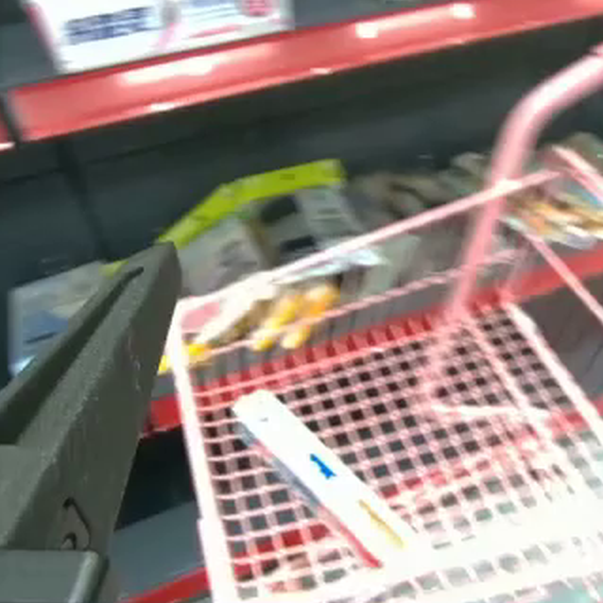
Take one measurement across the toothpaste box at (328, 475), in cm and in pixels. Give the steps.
Actual size ~ 4.0 cm
Opposite edges: (306, 497), (341, 463)
Size in the image = sqrt((341 - 306)**2 + (497 - 463)**2) = 49 px
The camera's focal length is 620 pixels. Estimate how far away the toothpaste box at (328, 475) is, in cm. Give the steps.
Depth = focal length * actual size / size in the image = 620 * 4.0 / 49 = 50.6 cm
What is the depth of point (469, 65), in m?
0.94
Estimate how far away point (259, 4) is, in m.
0.50
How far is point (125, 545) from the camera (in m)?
0.99
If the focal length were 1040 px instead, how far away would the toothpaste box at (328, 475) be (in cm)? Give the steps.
Depth = focal length * actual size / size in the image = 1040 * 4.0 / 49 = 84.9 cm
